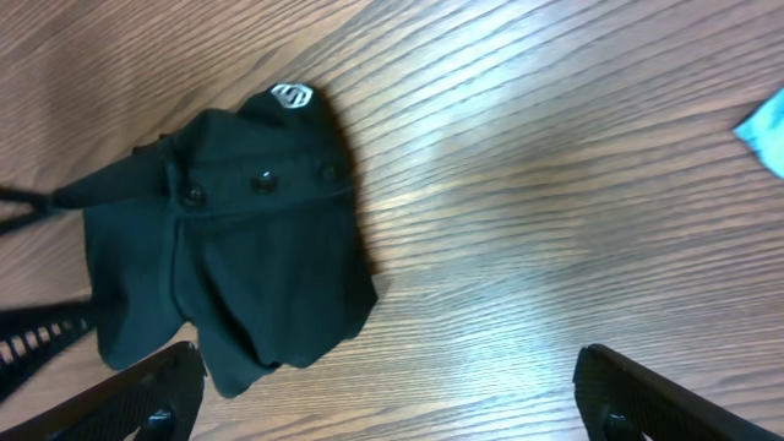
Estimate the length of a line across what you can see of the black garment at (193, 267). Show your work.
Actual span ≈ 15.9 cm
Edges: (107, 307), (353, 193)
Apparent span = sqrt((353 - 107)^2 + (307 - 193)^2) = 271 px
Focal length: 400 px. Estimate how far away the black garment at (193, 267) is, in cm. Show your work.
Distance = focal length * actual span / apparent span = 400 * 15.9 / 271 = 23.5 cm
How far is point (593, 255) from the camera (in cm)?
24.5
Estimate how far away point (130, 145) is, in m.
0.32
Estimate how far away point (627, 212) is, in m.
0.23
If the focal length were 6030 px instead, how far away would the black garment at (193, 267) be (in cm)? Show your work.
Distance = focal length * actual span / apparent span = 6030 * 15.9 / 271 = 353.8 cm
